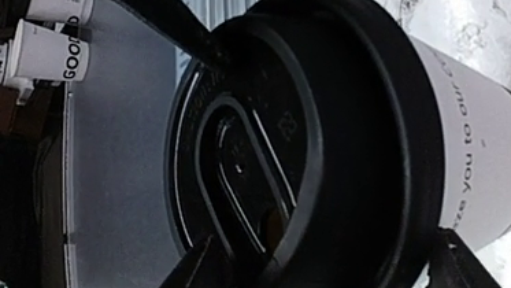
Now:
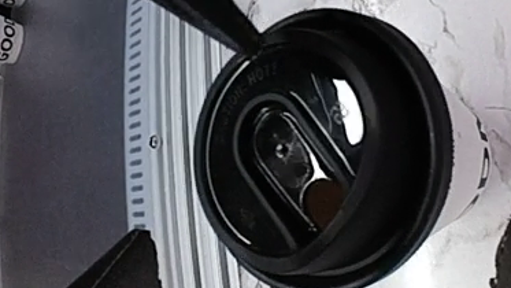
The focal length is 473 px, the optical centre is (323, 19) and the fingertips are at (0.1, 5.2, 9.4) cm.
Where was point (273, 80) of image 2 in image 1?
[230, 80]
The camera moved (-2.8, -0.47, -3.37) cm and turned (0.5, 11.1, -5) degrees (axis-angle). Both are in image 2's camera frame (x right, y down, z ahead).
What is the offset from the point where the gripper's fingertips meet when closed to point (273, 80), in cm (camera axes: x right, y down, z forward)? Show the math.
Same point in image 1: (230, 80)
Lens distortion: small
Corrected for the turn = (230, 80) rotated by (-0.5, -11.1, 5) degrees = (124, 75)
Disparity in x = 124 − 273 = -149 px
Pixels from centre = 124 − 323 = -199 px
Depth = (focal length × move right − pixels from centre × move ahead) / disparity = (473 × (-2.8) − (-199) × (-3.37)) / (-149) = (-1324.4 − 670.63) / (-149) = -1995.03 / (-149) = 13.4 cm
Right of the camera = (x − centre x) × depth / focal length = (273 − 323) × 13.4 / 473 = -1.4 cm
Down from the camera = (y − centre y) × depth / focal length = (80 − 19) × 13.4 / 473 = 1.7 cm
From the fingertips = (right, down, depth) − fingertips = (-1.4, 1.7, 13.4) − (0.1, 5.2, 9.4) = (-1.5, -3.5, 4.0) cm
Is that point where the fingertips would close? no
